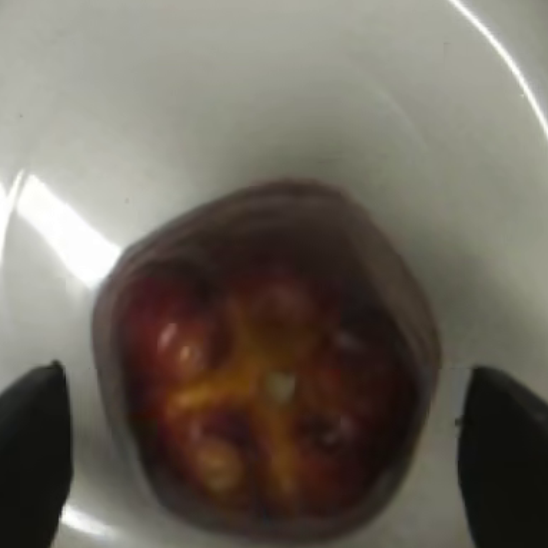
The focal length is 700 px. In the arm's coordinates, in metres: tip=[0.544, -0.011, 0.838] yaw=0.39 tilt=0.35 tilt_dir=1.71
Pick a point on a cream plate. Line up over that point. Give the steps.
Cream plate: at (535, 99)
Where the gripper would land: (239, 354)
Gap right in the picture ≈ 0.078 m
Gap up in the picture ≈ 0.069 m
Picture right, in the arm's axes = (cos(yaw), sin(yaw)) = (cos(0.39), sin(0.39)) = (0.925, 0.380)
Picture up, in the arm's axes = (-sin(yaw), cos(yaw)) = (-0.380, 0.925)
Move = gap right · picture right + gap up · picture up = 0.078 · (0.925, 0.380) + 0.069 · (-0.380, 0.925) = (0.046, 0.093) m
Goal = tip + move = (0.544, -0.011) + (0.046, 0.093) = (0.590, 0.082) m
Length of the move = √(0.046² + 0.093²) = 0.104 m
Lined up before moving (within 0.02 m)? 0.104 ≥ 0.02, so no
